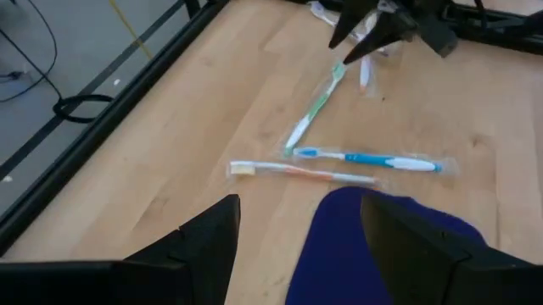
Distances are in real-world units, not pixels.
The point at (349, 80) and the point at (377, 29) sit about 11.7 cm from each other.
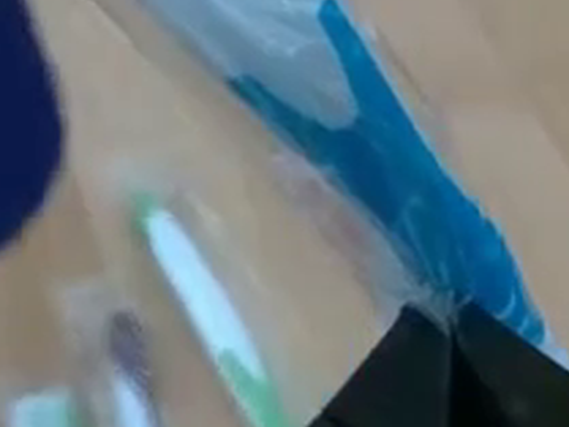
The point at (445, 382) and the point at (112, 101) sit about 22.1 cm from each other.
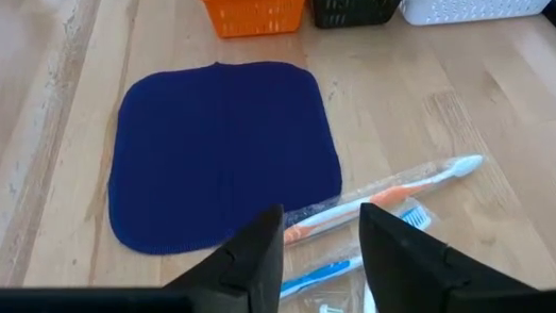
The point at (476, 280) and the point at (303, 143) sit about 24.5 cm from each other.
